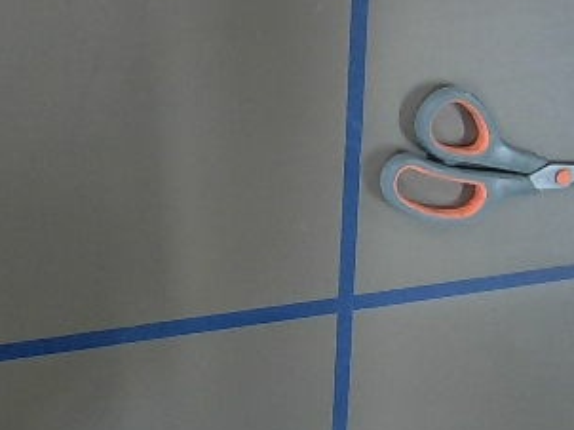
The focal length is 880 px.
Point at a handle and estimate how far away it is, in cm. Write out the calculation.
Pixel: (483, 151)
Edges: (454, 165), (493, 122)
Span in pixels = sqrt((493 - 454)^2 + (165 - 122)^2) = 58 px
True span ≈ 3.2 cm
Distance from the camera = focal length * true span / span in pixels = 880 * 3.2 / 58 = 48.6 cm
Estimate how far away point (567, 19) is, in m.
0.51
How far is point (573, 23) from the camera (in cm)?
51.0
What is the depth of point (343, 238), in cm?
50.7
